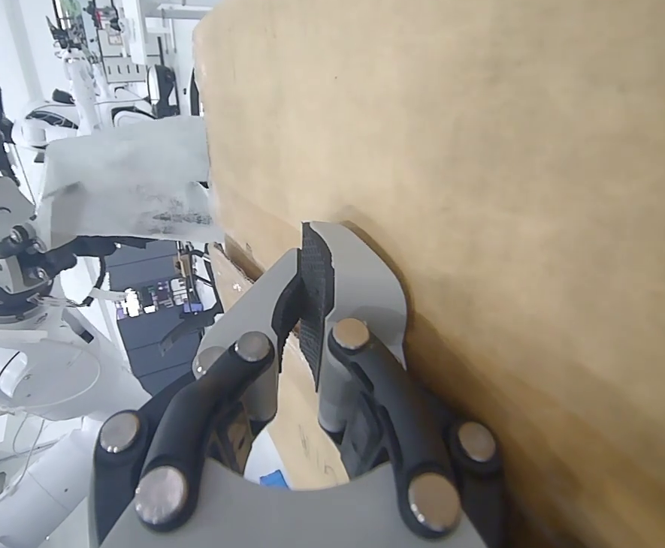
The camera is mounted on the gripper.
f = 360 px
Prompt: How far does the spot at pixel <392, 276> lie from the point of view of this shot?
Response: It's about 0.101 metres away.

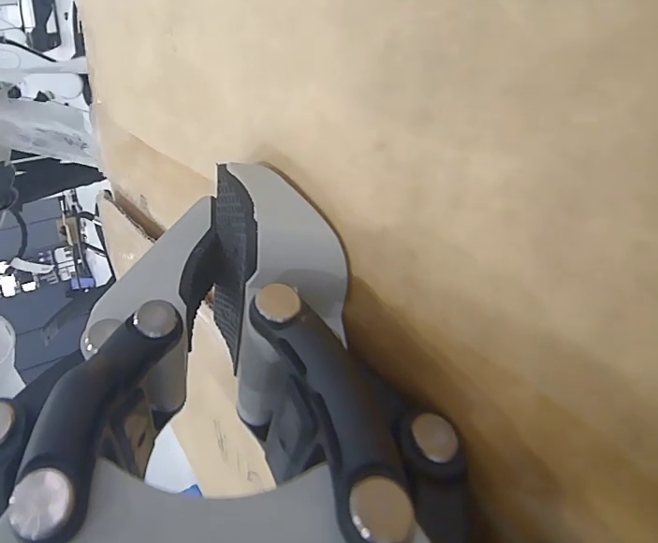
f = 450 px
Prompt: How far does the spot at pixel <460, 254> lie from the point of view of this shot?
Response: It's about 0.082 metres away.

